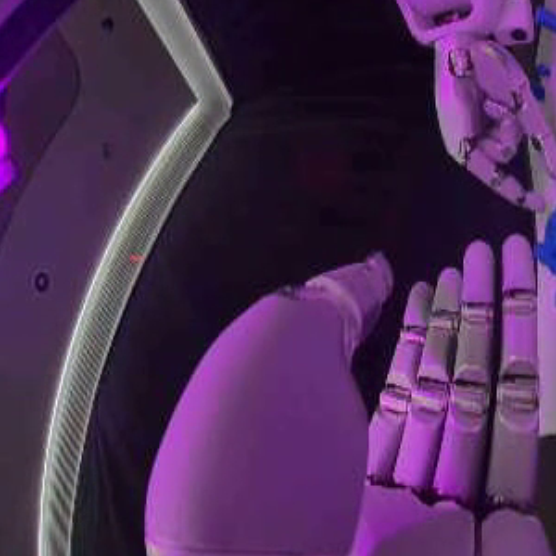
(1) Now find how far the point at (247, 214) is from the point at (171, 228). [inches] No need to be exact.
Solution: 18 inches
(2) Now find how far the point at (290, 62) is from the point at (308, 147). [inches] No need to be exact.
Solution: 20 inches
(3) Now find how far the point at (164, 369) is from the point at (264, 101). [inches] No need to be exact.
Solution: 43 inches
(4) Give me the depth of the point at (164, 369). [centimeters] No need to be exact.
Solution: 83 centimeters
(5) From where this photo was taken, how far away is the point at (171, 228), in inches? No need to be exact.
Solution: 45 inches
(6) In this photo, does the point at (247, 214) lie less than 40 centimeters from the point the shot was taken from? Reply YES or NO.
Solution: NO
